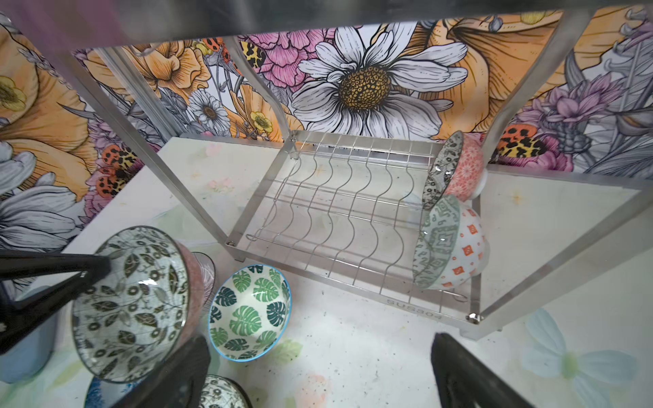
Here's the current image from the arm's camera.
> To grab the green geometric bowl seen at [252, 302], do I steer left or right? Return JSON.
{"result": "left"}
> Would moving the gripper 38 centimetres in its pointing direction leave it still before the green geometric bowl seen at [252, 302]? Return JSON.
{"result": false}
